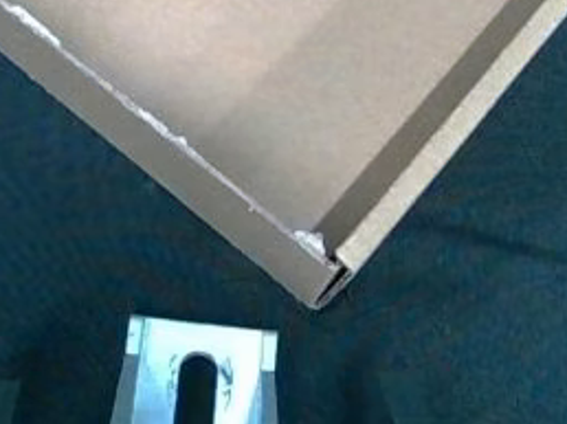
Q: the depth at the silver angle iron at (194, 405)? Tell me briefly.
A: Close to 194 millimeters.
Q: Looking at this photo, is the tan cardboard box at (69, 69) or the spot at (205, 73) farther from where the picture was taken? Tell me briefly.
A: That's the spot at (205, 73).
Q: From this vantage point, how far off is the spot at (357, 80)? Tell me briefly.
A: It's 238 millimeters away.
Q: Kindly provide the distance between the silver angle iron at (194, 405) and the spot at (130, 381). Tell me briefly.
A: Roughly 15 millimeters in a straight line.
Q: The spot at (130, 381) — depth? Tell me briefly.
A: Close to 190 millimeters.
